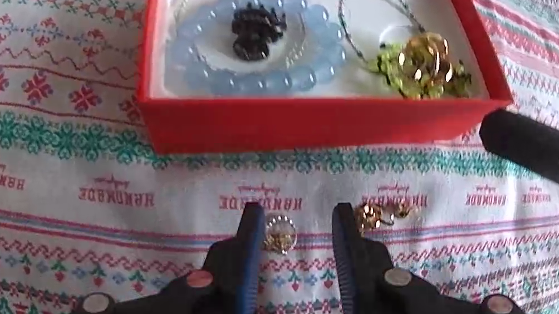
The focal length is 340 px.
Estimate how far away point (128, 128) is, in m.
0.15
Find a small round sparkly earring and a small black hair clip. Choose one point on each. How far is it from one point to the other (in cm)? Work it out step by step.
Small round sparkly earring: pixel (280, 235), depth: about 15.4 cm
Small black hair clip: pixel (255, 34), depth: about 13.9 cm
Gap across the image: about 8.9 cm
Depth gap = 15.4 - 13.9 = 1.5 cm
Straight-line distance = sqrt(gap across the image^2 + depth gap^2) = sqrt(8.9^2 + 1.5^2) = 9.0 cm
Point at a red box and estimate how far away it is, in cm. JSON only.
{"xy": [312, 123], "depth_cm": 14.0}
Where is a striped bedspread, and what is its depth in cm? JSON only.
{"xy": [33, 167], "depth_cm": 12.4}
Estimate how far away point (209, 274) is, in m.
0.08
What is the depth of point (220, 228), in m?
0.15
